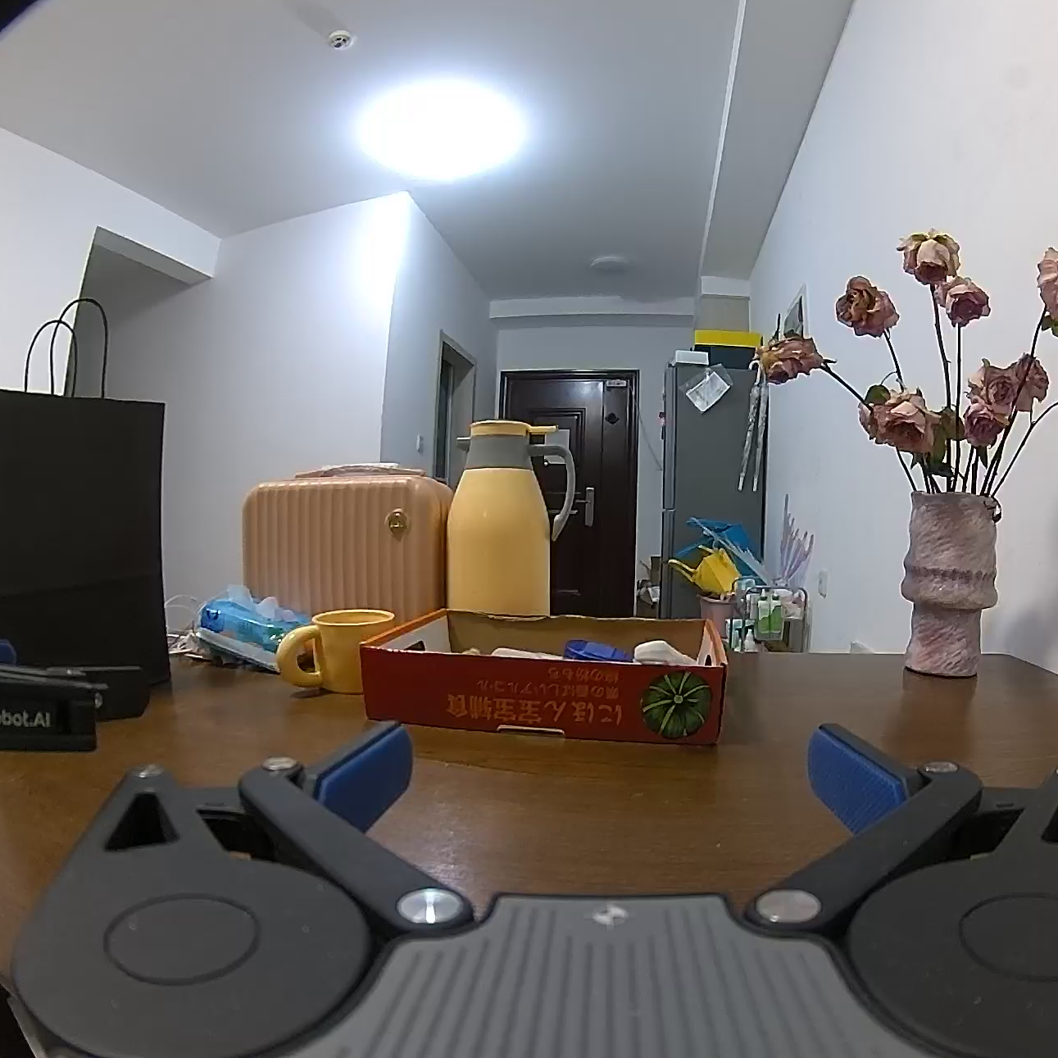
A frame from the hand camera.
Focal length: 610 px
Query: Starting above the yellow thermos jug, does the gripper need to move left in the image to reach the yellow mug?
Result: yes
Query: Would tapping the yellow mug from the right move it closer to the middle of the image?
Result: no
